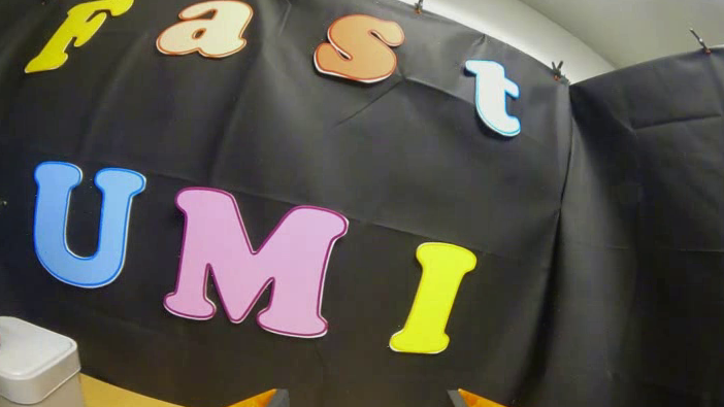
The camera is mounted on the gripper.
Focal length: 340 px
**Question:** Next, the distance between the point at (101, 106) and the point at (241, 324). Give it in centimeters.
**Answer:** My estimate is 65.7 cm.

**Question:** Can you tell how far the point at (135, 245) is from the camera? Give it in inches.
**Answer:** Roughly 22.1 in.

